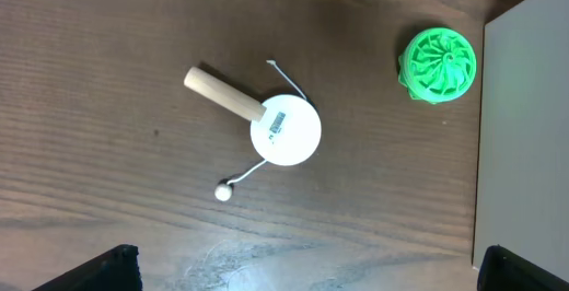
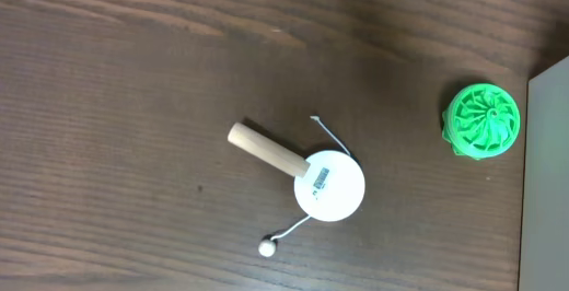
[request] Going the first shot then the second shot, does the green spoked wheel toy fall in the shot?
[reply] Yes.
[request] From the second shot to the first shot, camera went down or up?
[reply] Down.
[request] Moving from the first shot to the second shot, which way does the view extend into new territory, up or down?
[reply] Up.
